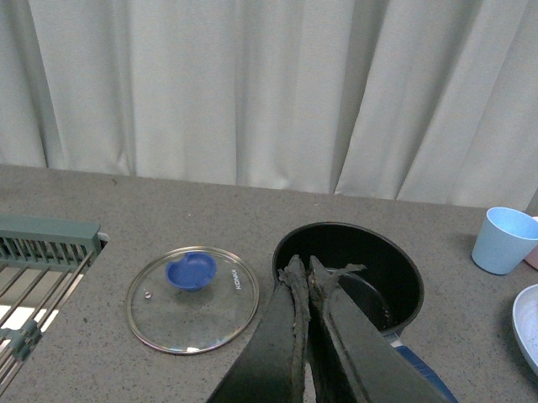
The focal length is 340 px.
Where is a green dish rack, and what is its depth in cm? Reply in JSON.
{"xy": [38, 278], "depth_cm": 53.0}
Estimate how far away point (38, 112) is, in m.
0.647
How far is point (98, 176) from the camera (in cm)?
68.3
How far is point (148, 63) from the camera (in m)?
0.561
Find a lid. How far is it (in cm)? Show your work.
Pixel: (192, 297)
Opposite edges: (125, 309), (258, 290)
Span in the image = sqrt((258 - 125)**2 + (309 - 290)**2) = 134 px
Real span ~ 17.0 cm
Depth = focal length * real span / span in the image = 340 * 17.0 / 134 = 43.1 cm
